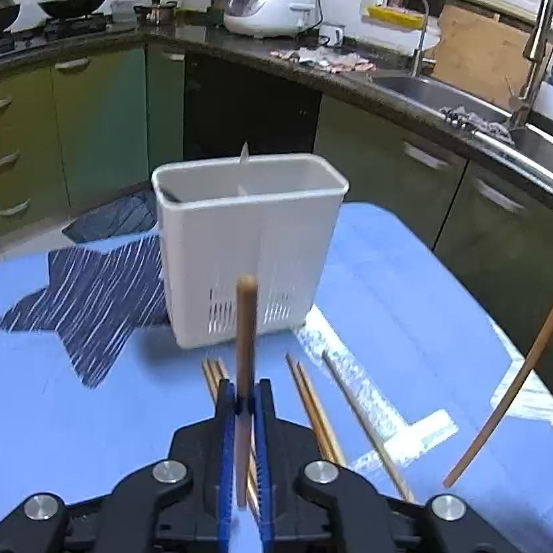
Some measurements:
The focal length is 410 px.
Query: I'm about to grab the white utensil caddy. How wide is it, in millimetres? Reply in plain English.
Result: About 138 mm.
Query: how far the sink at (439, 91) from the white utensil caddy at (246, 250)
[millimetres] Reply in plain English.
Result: About 1035 mm.
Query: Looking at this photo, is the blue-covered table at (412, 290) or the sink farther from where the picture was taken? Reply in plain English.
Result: That's the sink.
